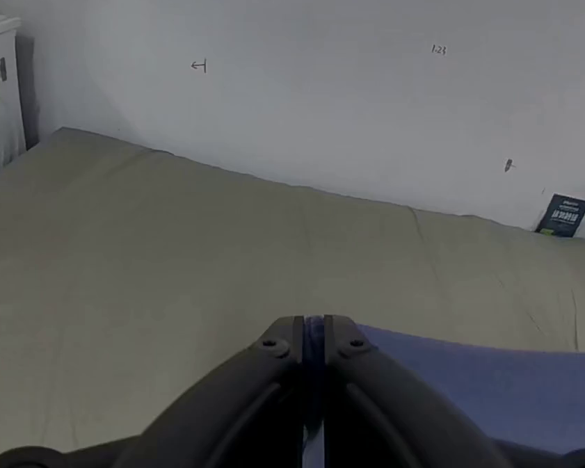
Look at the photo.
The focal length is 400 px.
the spot at pixel column 393, row 302 or the spot at pixel column 286, row 130 nearer to camera
It's the spot at pixel column 393, row 302.
Distance of the spot at pixel column 133, row 71 from the lens?
The spot at pixel column 133, row 71 sits about 107.1 centimeters away.
What's the range from the camera to the spot at pixel column 195, row 23?
That's 96.2 centimeters.
What's the depth of the spot at pixel column 447, row 79 in this frame?
About 96.8 centimeters.
i need the depth for the spot at pixel column 343, row 162
Roughly 116.5 centimeters.
What distance is the spot at pixel column 487, row 199 from the camera at?
It's 118.3 centimeters away.
What is the true 3D distance from the spot at pixel column 343, row 162 to the spot at pixel column 393, row 302?
I get 49.0 centimeters.
